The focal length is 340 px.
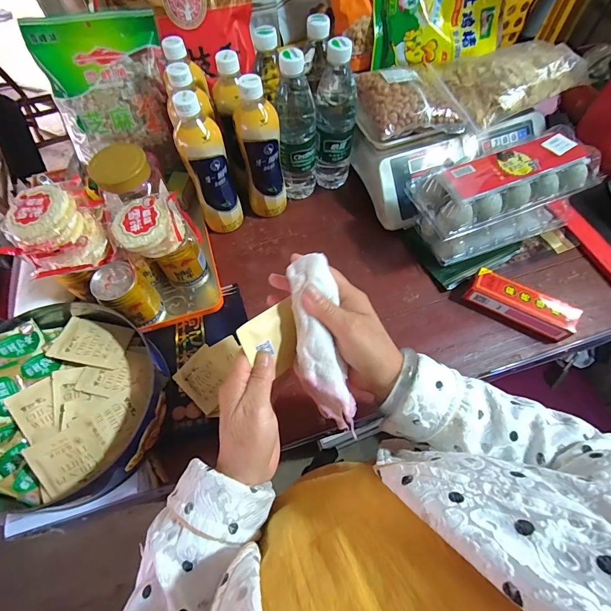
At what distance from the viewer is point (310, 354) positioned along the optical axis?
29.0cm

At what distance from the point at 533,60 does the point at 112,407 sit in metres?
0.72

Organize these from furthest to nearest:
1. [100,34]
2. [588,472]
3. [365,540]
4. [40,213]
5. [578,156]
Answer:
[100,34]
[578,156]
[40,213]
[588,472]
[365,540]

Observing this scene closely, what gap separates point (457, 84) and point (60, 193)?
1.818 ft

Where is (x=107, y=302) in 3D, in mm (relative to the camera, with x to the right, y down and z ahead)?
(-242, -4, 414)

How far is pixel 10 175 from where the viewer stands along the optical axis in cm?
143.4

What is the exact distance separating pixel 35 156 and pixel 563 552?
1942 mm

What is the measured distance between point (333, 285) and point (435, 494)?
176 millimetres

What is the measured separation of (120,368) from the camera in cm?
41.2

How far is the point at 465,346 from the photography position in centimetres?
45.8

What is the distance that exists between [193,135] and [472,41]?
1.476 ft

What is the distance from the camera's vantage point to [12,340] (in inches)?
15.33

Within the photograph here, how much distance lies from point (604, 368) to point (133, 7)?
1081mm

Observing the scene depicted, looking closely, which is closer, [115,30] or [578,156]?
[578,156]

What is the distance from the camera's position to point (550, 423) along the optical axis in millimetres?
294

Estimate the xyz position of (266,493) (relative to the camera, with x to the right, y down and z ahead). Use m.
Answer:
(-0.030, 0.146, 0.263)

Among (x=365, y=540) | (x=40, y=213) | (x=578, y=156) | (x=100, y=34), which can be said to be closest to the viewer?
(x=365, y=540)

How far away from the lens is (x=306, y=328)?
0.29 metres

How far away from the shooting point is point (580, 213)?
1.635ft

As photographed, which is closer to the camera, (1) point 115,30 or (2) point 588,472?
(2) point 588,472

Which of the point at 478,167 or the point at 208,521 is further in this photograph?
the point at 478,167

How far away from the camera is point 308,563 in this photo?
19.7 cm

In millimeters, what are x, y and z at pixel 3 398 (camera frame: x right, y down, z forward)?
(-331, 102, 369)
